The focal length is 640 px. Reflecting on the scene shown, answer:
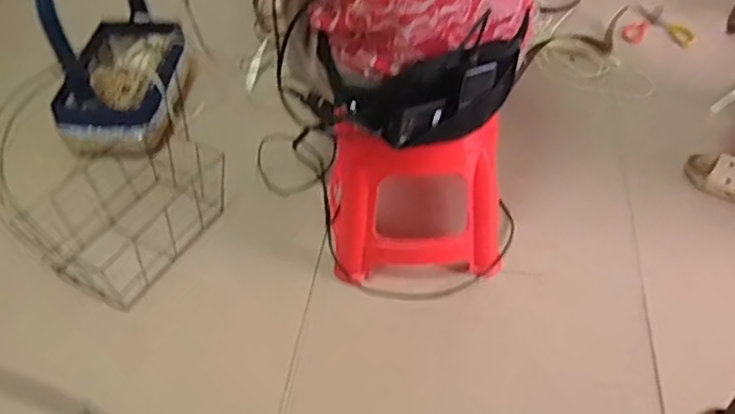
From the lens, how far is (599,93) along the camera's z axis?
1.606m

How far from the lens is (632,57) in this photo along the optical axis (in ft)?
5.544

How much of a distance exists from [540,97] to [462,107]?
700mm

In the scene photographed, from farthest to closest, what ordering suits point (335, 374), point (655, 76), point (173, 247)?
point (655, 76)
point (173, 247)
point (335, 374)

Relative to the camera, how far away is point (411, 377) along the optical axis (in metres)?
1.063

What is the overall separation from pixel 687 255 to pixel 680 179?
0.202 metres

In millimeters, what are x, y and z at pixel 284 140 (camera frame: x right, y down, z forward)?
(-180, -144, 1389)

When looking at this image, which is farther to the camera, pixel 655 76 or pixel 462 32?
pixel 655 76

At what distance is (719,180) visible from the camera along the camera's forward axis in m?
1.335

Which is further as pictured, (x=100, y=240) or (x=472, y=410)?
(x=100, y=240)

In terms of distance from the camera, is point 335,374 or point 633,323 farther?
point 633,323

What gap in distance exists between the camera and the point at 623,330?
1.150 metres

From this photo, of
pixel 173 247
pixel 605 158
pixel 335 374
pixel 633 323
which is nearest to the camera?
pixel 335 374

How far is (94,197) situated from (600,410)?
3.424ft

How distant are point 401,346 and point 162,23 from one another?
105.9 centimetres

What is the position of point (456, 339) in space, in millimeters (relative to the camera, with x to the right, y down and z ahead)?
(157, 235, 1131)

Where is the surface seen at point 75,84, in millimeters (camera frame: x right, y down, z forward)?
(-605, -254, 1324)

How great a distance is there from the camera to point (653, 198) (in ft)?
4.423

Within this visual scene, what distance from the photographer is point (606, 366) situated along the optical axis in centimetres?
110.4

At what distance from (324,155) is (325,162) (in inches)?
0.65

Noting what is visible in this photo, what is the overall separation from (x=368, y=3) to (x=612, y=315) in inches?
28.69

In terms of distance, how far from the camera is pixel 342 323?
3.685 feet

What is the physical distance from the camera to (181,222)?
1292 millimetres
